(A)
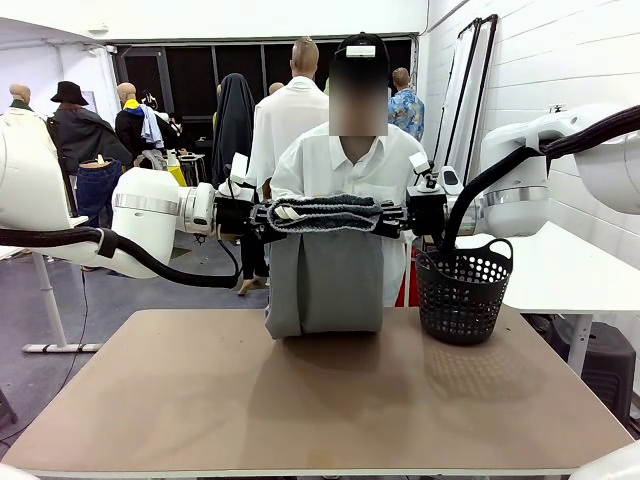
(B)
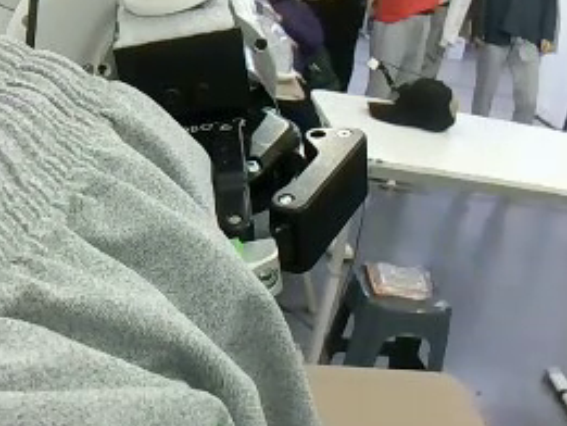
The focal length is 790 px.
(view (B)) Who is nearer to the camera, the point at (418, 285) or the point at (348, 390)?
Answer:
the point at (348, 390)
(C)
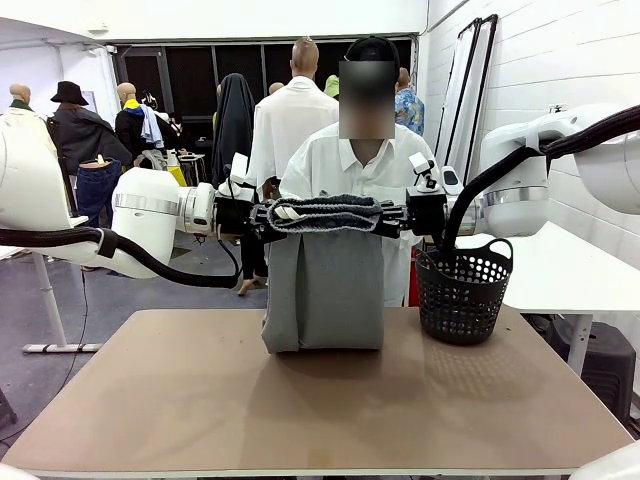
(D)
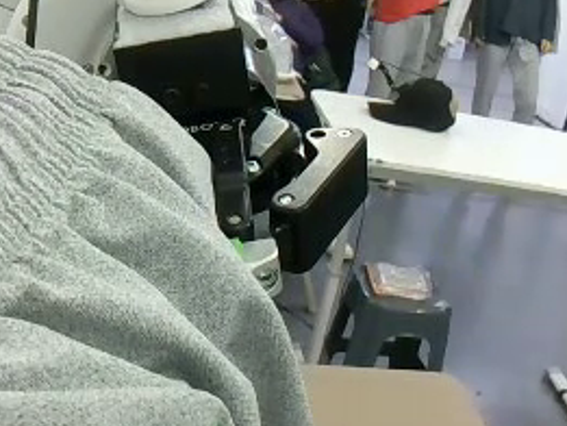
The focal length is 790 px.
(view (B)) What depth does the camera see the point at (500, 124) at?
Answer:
~7.7 feet
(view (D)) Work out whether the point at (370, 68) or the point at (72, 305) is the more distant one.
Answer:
the point at (370, 68)
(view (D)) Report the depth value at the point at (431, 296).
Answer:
~7.1 feet
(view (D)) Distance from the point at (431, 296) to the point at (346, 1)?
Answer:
~7.9 feet
